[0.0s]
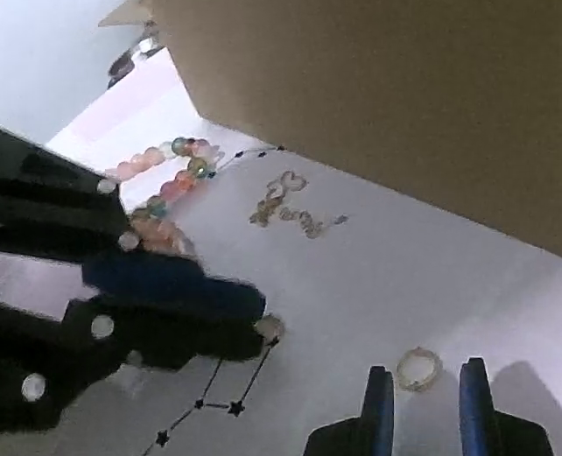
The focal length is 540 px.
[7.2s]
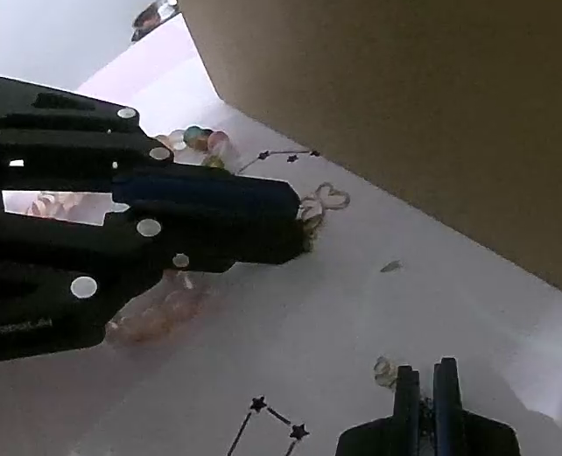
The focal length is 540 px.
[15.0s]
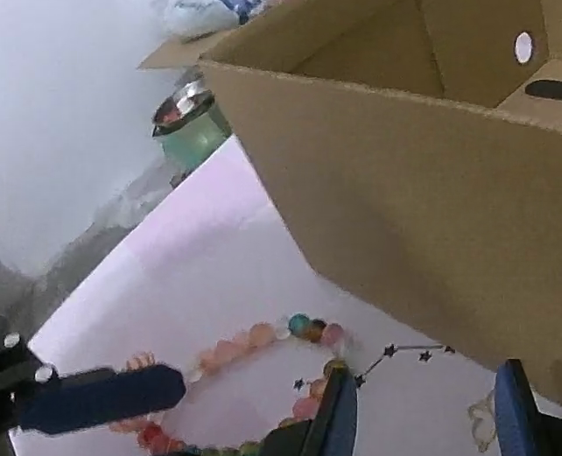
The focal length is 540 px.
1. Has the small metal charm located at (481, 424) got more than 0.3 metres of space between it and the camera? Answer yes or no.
No
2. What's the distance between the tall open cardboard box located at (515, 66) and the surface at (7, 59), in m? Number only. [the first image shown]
1.682
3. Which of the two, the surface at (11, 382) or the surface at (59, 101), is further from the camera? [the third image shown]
surface at (59, 101)
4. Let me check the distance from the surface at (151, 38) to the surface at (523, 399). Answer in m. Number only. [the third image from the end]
1.415
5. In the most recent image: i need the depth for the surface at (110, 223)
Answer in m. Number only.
1.567
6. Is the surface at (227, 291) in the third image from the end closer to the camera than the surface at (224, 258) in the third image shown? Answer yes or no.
Yes
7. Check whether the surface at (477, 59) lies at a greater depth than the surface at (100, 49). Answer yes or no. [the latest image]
No
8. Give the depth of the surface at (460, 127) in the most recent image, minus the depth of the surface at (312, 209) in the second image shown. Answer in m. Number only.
-0.091
